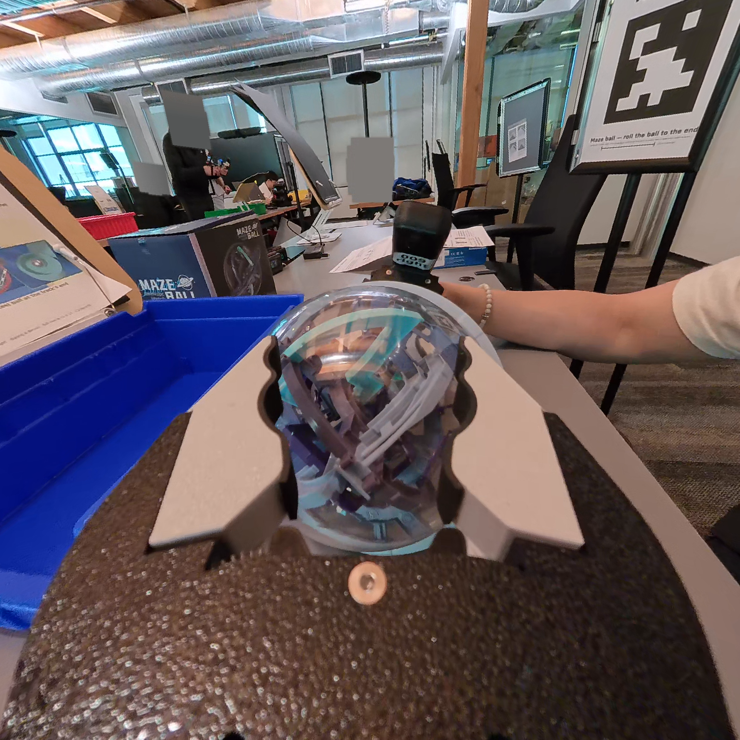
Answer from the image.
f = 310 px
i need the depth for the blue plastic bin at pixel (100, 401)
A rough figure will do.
33 cm
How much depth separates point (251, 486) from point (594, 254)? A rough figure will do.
341 cm
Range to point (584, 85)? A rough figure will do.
65 cm
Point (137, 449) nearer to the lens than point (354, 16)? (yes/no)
yes
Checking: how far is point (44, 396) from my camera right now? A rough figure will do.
28 cm
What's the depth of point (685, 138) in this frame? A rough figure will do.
55 cm
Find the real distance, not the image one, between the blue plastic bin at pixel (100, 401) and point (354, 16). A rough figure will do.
641 cm
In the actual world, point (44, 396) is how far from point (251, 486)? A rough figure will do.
34 cm
